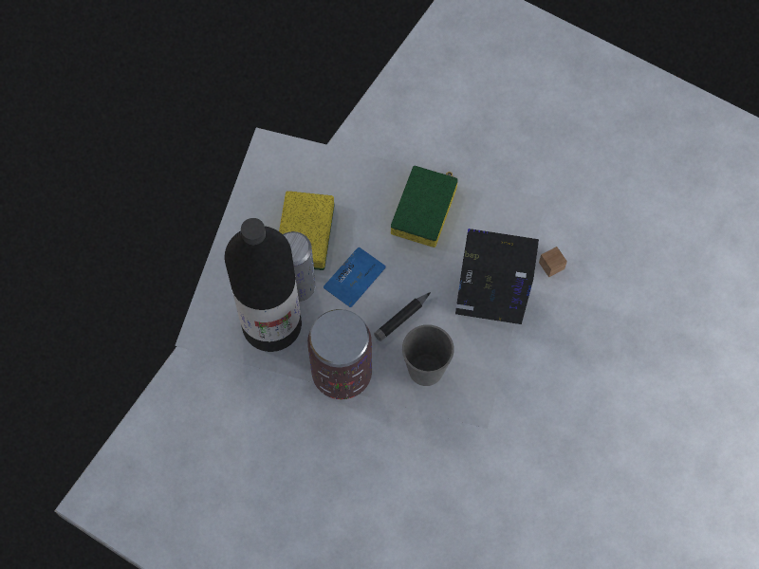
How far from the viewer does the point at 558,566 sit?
1.73 meters

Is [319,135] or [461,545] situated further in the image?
[319,135]

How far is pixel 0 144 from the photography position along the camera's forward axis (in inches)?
108.11

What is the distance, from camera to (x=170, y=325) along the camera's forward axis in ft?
8.44

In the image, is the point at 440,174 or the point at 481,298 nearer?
the point at 481,298

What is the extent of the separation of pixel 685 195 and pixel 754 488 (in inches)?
18.28

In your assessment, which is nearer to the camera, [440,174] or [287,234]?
[287,234]

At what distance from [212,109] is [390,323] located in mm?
1092

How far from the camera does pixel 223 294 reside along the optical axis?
1.90 m

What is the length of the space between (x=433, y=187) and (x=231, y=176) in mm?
876

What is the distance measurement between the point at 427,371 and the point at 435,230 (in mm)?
250

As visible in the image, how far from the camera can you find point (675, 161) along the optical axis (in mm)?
1988

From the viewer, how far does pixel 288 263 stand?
1.66 m

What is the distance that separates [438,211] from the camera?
1919 millimetres

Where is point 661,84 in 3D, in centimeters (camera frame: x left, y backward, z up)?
(-45.3, -204.6, 32.0)

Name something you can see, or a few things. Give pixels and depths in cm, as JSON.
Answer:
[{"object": "bottle", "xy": [264, 285], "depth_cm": 164.6}, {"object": "sponge", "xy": [309, 221], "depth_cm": 191.2}]

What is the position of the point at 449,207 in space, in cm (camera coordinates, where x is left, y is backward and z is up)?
(-10.6, -193.9, 11.7)

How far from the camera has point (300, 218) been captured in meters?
1.91
